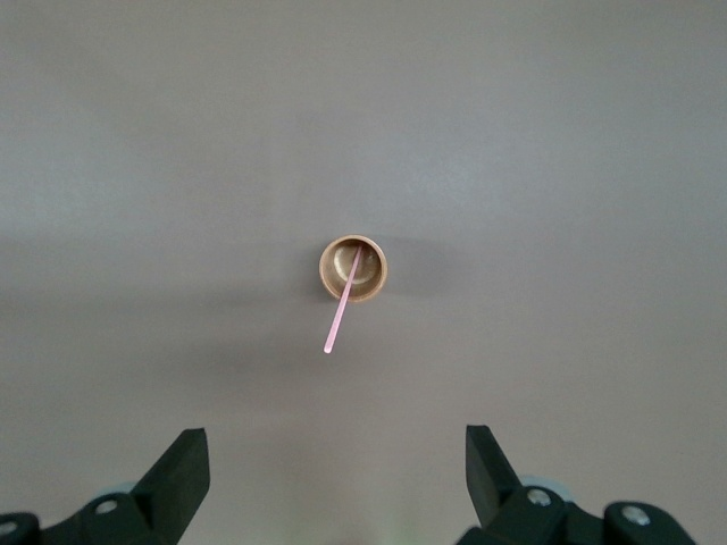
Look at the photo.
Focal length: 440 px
The pink stick sits 40.1 cm from the gripper's fingertips.
